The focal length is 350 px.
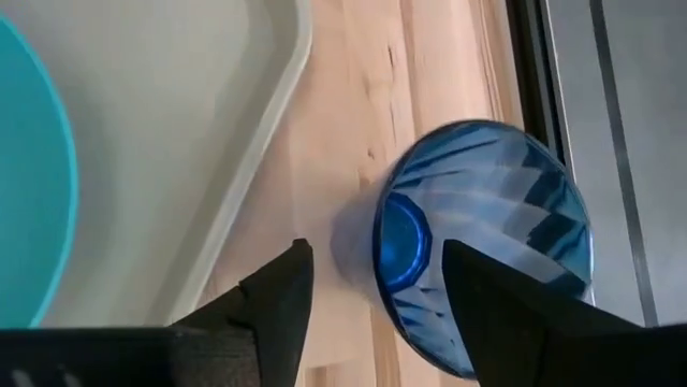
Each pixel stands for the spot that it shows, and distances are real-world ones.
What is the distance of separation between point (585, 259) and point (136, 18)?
9.27 inches

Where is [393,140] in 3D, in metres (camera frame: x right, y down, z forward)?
(0.027, -0.035, 0.223)

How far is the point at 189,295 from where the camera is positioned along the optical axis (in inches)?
6.91

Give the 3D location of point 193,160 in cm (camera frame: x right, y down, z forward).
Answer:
(-8.3, -1.9, 18.4)

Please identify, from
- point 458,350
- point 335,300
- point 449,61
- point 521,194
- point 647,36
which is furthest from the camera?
point 647,36

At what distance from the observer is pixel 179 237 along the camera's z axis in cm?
17.8

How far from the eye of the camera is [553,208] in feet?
0.414

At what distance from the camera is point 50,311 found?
161 millimetres

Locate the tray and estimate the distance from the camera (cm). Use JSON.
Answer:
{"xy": [273, 118], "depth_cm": 19.0}

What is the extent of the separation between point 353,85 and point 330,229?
91 mm

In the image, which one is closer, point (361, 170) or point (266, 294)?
point (266, 294)

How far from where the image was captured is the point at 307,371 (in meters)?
0.193

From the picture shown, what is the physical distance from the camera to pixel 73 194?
0.146m

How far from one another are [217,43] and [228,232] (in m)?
0.105

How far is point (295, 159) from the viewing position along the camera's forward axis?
204mm

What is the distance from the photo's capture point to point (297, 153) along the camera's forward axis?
20.4 cm

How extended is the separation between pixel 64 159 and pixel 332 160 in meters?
0.127

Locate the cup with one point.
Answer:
(484, 242)

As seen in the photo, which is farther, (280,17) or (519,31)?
(519,31)
